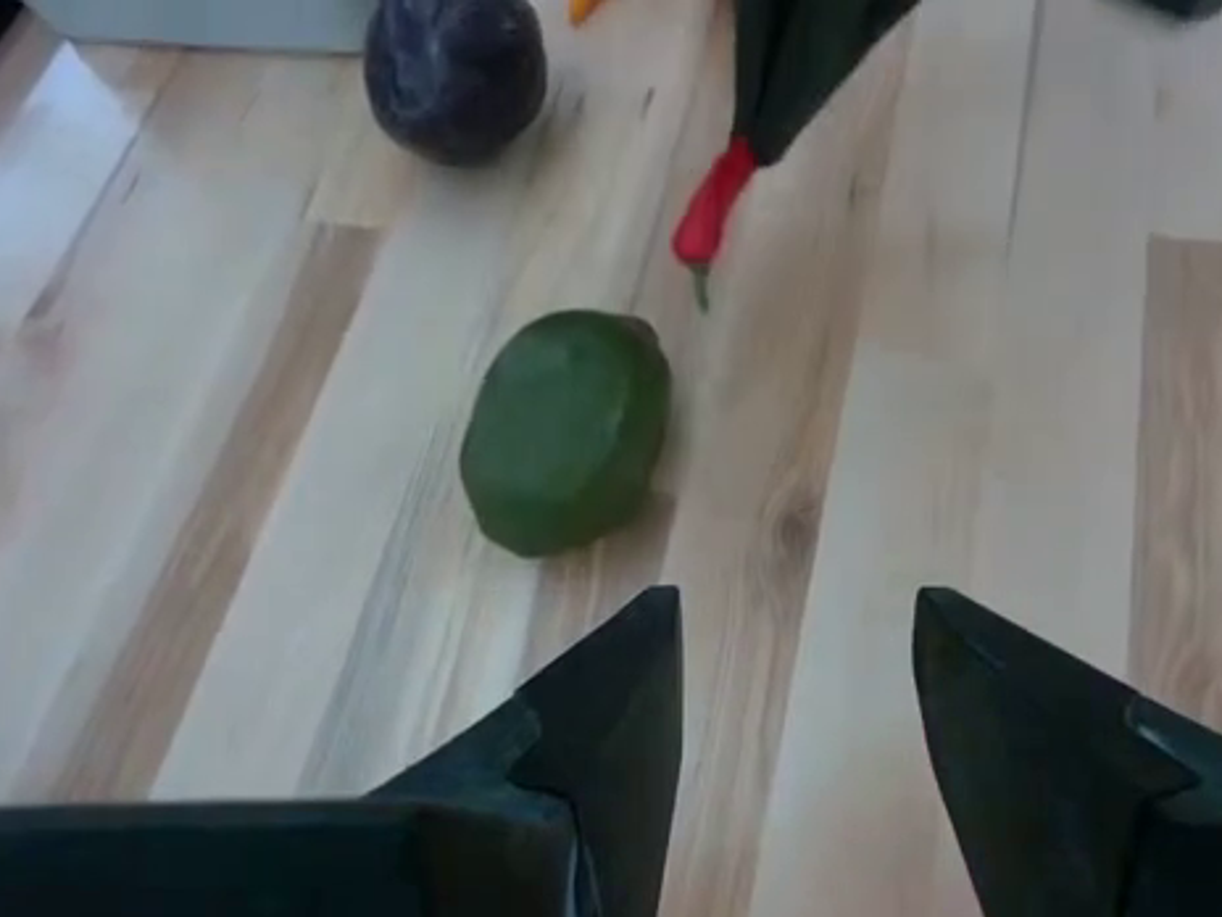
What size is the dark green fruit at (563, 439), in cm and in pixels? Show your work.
Actual size ≈ 7.0 cm
Opposite edges: (530, 554), (601, 314)
Size in the image = √((601 - 530)² + (554 - 314)²) = 250 px
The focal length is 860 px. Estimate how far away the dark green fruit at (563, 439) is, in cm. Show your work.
Depth = focal length × actual size / size in the image = 860 × 7.0 / 250 = 24.1 cm
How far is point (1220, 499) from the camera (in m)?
0.241
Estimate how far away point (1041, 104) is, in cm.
30.2
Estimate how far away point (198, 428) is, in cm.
29.1
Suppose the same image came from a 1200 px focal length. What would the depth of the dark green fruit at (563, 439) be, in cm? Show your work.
Depth = focal length × actual size / size in the image = 1200 × 7.0 / 250 = 33.6 cm
